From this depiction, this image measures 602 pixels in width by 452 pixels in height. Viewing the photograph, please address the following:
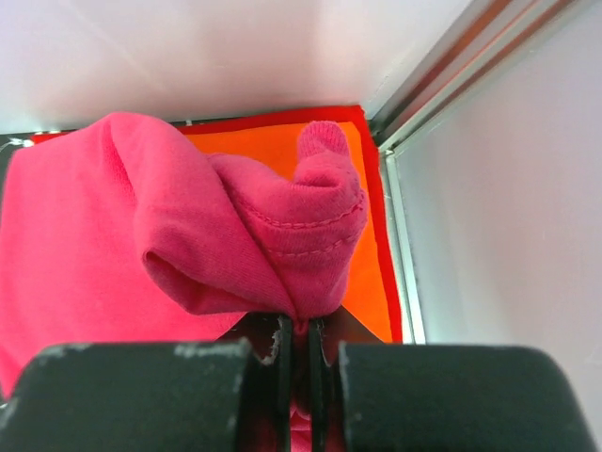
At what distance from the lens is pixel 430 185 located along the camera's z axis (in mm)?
297

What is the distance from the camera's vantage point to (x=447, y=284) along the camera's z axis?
0.980 feet

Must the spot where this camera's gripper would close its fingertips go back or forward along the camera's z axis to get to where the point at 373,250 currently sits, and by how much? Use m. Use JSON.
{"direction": "forward", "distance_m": 0.114}

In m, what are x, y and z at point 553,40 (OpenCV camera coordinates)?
(0.119, -0.090, 0.174)

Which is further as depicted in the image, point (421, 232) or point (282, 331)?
point (421, 232)

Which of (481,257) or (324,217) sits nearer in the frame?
(324,217)

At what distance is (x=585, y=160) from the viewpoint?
0.565 ft

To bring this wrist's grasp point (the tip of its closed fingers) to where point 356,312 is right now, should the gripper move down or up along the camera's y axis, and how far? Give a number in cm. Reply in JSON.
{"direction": "down", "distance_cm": 3.7}

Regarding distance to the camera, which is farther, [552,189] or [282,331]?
[552,189]

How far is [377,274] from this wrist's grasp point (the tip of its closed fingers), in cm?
12.3

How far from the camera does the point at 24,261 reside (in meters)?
0.173

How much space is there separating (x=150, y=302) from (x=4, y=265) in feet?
0.319

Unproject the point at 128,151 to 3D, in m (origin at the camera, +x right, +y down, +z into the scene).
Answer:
(-0.063, -0.028, 0.130)

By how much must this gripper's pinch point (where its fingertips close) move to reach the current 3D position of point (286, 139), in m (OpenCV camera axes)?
(-0.011, -0.084, 0.117)

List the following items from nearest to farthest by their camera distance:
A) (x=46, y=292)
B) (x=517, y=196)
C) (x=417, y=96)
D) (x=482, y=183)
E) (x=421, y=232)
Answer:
(x=46, y=292) < (x=517, y=196) < (x=482, y=183) < (x=417, y=96) < (x=421, y=232)

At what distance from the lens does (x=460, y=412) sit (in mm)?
30

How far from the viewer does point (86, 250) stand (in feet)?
0.495

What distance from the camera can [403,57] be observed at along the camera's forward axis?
23.7cm

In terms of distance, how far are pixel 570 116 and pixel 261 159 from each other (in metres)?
0.180

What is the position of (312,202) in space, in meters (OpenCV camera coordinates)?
(0.002, -0.007, 0.093)

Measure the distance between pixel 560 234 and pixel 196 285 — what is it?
18.7cm

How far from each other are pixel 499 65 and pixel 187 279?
20.2 centimetres

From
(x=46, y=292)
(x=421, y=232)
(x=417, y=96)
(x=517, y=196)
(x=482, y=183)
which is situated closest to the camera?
(x=46, y=292)

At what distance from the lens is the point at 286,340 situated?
80 millimetres

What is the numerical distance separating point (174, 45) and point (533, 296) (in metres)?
0.245

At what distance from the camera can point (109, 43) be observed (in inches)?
7.29

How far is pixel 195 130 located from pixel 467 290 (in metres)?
0.234
